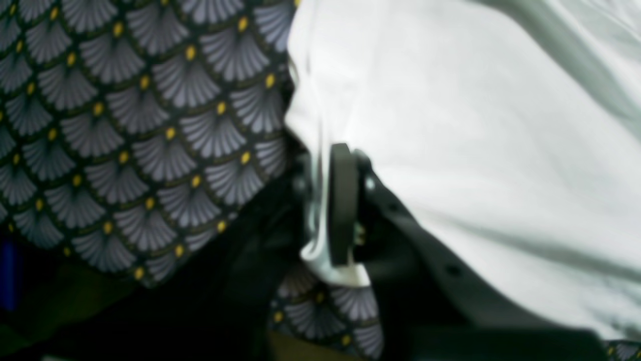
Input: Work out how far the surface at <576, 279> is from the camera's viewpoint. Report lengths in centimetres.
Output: 13.2
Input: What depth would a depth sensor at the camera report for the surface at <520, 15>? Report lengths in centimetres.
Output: 11.9
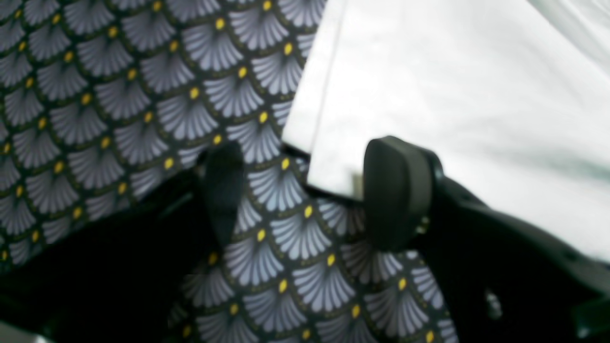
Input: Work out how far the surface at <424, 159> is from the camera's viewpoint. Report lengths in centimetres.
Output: 7.9
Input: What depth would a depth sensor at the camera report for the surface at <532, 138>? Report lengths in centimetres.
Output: 13.7
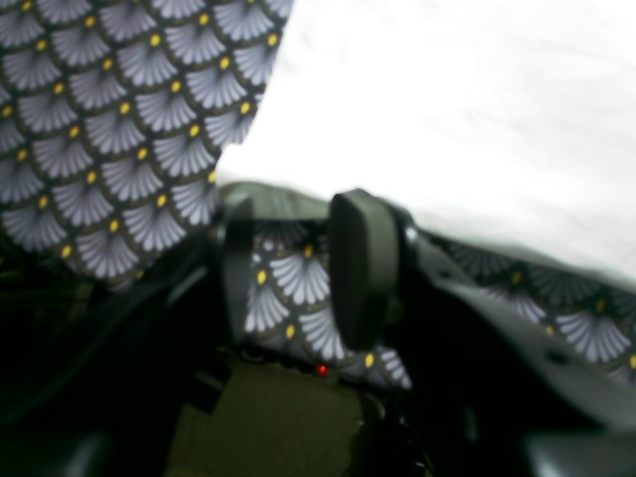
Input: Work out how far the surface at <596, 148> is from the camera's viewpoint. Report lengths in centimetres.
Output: 18.3
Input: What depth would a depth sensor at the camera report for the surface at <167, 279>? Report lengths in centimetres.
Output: 7.9
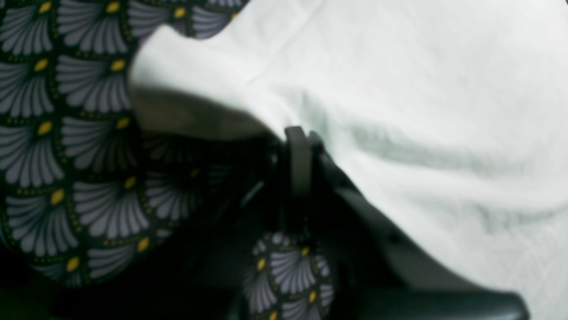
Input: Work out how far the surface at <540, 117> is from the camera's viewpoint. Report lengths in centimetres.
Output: 23.9
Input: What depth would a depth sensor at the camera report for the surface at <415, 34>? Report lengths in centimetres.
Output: 18.0
